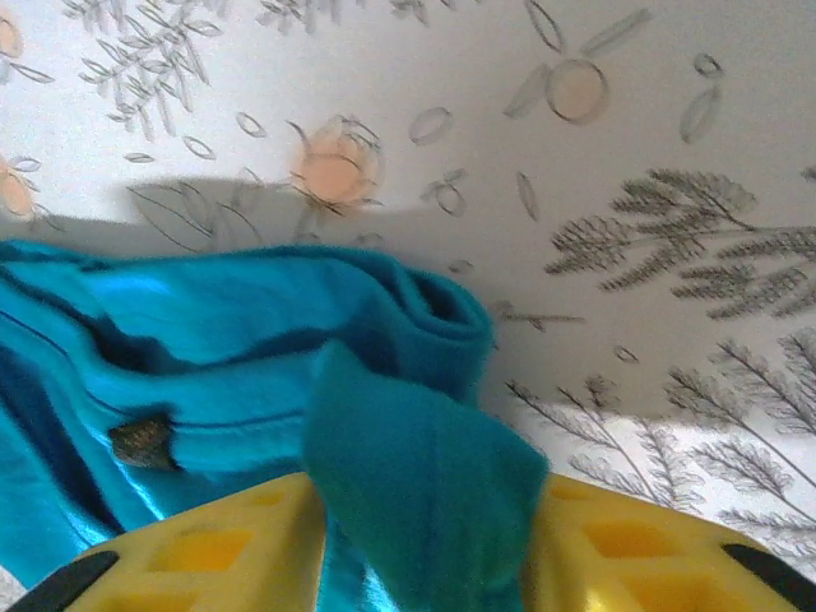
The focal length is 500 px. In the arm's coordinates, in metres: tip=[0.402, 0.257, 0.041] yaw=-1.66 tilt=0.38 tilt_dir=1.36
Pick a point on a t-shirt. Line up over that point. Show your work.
T-shirt: at (422, 472)
Where the gripper would land: (418, 495)
Gap right in the image ≈ 0.005 m
Gap up in the image ≈ 0.014 m
Image right, in the arm's axes = (cos(yaw), sin(yaw)) = (cos(-1.66), sin(-1.66)) = (-0.089, -0.996)
Image up, in the arm's axes = (-sin(yaw), cos(yaw)) = (0.996, -0.089)
Move = gap right × image right + gap up × image up = 0.005 × (-0.089, -0.996) + 0.014 × (0.996, -0.089) = (0.013, -0.006) m
Target = tip + move = (0.402, 0.257) + (0.013, -0.006) = (0.415, 0.251) m
Length of the move = √(0.013² + (-0.006)²) = 0.014 m
Lined up before the move (within 0.02 m)? 0.014 < 0.02, so yes
